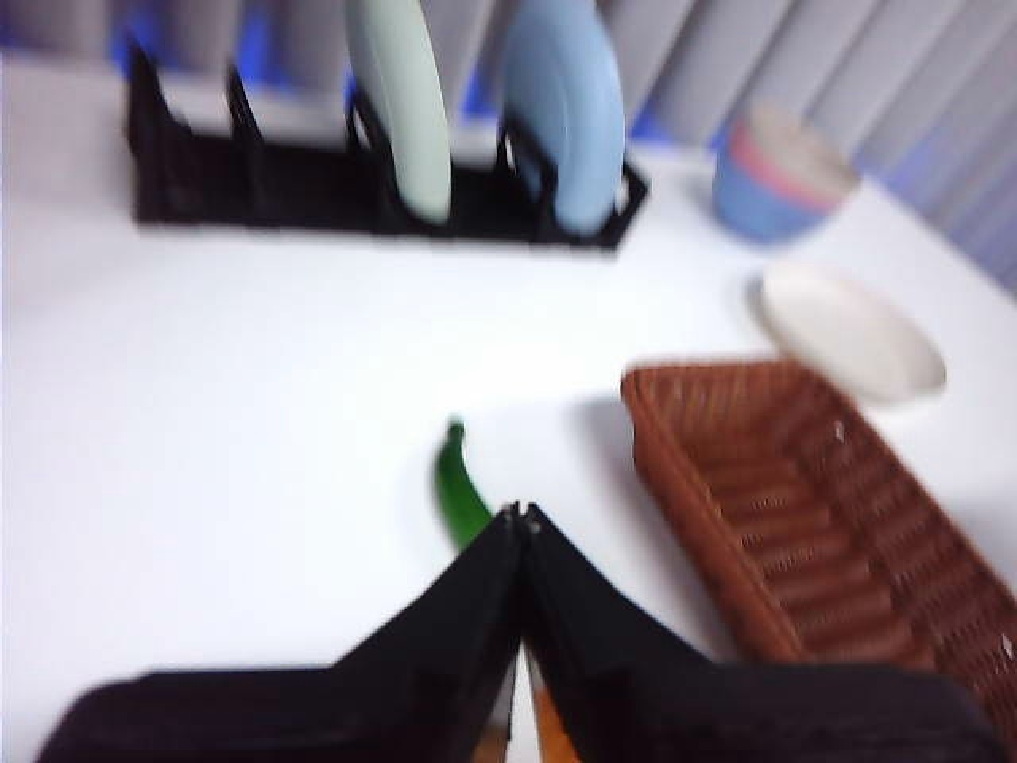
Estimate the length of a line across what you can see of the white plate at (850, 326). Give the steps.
True size ~ 19.6 cm
Edge pixels: (759, 277), (938, 391)
Size in pixels = sqrt((938 - 759)**2 + (391 - 277)**2) = 212 px
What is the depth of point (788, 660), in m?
0.342
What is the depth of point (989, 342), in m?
0.867
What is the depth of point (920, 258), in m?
0.987
